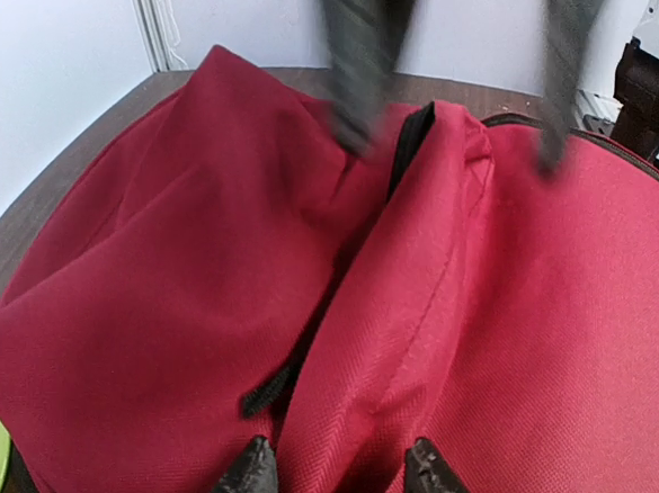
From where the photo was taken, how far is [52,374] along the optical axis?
100 millimetres

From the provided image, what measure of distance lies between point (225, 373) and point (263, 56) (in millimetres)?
623

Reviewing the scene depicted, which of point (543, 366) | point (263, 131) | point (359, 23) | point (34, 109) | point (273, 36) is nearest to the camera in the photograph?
point (359, 23)

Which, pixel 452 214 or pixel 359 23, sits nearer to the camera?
pixel 359 23

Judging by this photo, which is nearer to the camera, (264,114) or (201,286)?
(201,286)

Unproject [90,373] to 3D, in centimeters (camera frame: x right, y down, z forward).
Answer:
(-7.9, 4.1, 10.3)

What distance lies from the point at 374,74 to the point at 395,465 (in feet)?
0.33

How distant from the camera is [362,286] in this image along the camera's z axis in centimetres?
10.6

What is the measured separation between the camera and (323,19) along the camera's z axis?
6.0cm

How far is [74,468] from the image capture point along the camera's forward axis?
87 mm

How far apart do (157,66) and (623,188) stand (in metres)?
0.76

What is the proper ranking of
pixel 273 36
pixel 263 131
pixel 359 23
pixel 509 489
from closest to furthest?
pixel 359 23 < pixel 509 489 < pixel 263 131 < pixel 273 36

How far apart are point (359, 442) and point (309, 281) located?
54 mm

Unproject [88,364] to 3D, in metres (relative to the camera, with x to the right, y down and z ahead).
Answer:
(-0.080, 0.038, 0.104)

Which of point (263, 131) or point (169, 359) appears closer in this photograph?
point (169, 359)

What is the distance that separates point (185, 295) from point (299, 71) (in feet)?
1.68

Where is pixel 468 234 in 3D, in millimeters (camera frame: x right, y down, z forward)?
(59, -5, 153)

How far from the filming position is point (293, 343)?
0.11 meters

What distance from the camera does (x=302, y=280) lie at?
0.406ft

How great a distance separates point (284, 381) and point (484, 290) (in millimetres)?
84

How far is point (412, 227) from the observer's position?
4.45 inches

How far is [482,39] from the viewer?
473 millimetres

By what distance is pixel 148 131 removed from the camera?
20.5cm
